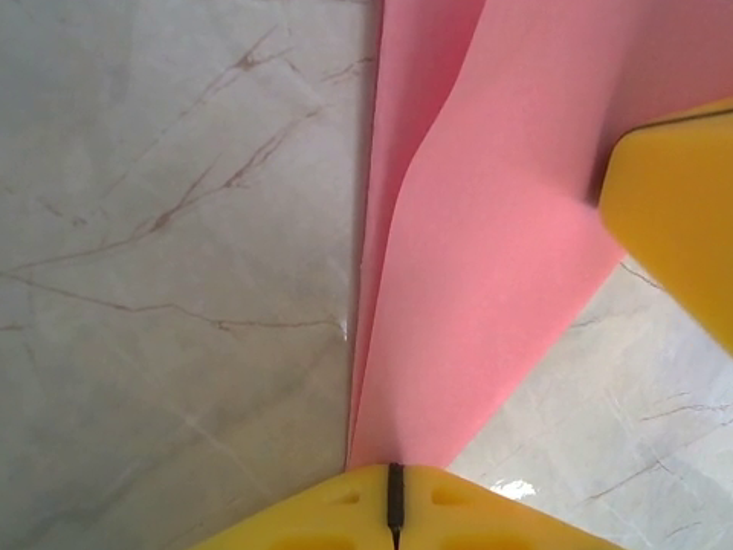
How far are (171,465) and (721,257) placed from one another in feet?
0.236

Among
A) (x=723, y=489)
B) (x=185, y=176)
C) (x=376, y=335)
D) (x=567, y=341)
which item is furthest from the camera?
(x=723, y=489)

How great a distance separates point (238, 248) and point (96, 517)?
0.117ft

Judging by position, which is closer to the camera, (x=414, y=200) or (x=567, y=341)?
(x=414, y=200)

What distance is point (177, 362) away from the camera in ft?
0.225

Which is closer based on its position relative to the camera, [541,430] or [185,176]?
[185,176]

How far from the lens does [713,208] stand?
7.3cm

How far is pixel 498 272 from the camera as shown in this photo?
8.8 cm

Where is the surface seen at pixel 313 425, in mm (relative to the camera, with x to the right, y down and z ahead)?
(-7, 21, 82)

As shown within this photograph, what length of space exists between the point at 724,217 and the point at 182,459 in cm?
7.3

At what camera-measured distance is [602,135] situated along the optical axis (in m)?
0.089

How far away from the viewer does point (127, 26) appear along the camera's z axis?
0.054 meters

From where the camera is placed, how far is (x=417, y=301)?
83 mm

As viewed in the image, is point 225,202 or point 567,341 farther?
point 567,341

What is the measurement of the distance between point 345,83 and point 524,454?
77 mm

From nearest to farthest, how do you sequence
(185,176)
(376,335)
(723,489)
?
1. (185,176)
2. (376,335)
3. (723,489)

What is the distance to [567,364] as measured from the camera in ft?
0.355

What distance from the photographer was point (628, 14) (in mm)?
84

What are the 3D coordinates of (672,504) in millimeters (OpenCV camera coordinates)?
(82, 62, 156)

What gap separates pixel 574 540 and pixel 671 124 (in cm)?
5.7

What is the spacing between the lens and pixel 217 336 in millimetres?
70

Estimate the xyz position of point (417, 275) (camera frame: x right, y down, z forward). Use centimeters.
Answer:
(0.7, 0.0, 8.1)
